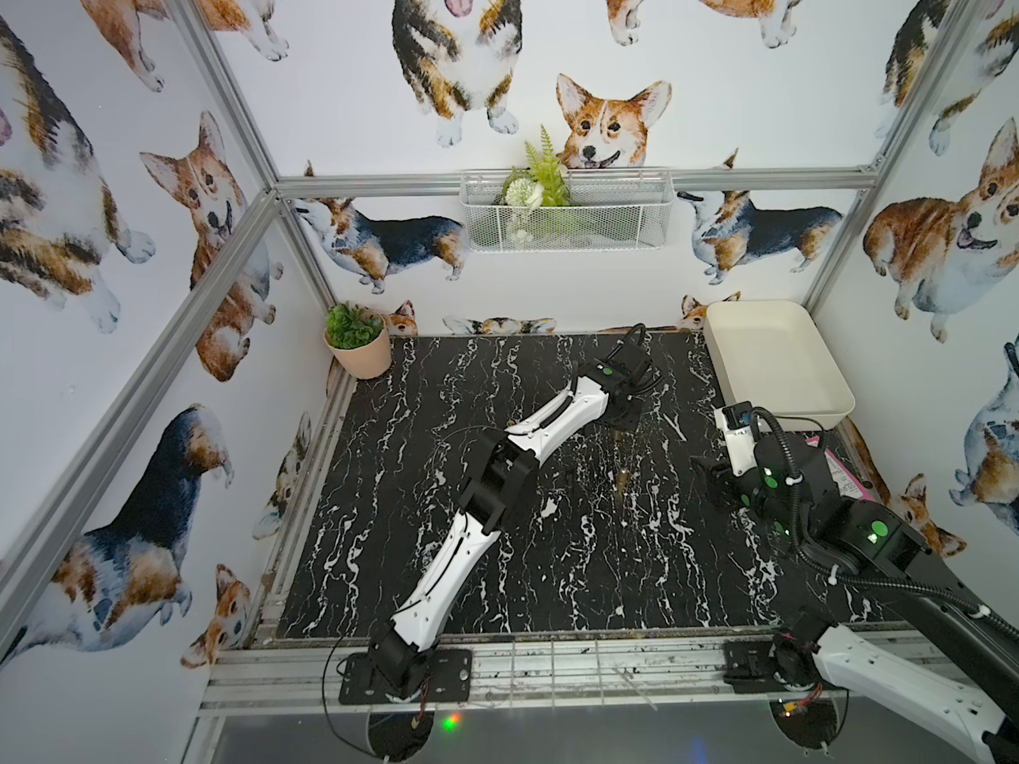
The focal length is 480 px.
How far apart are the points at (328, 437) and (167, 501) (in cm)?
39.4
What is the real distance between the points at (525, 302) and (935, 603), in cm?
97.5
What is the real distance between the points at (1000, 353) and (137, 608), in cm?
127.8
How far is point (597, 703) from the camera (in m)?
0.734
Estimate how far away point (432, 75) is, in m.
0.818
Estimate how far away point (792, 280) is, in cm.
115.9
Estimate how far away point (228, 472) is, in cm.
80.2
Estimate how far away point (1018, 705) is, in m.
0.422
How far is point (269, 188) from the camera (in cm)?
91.5
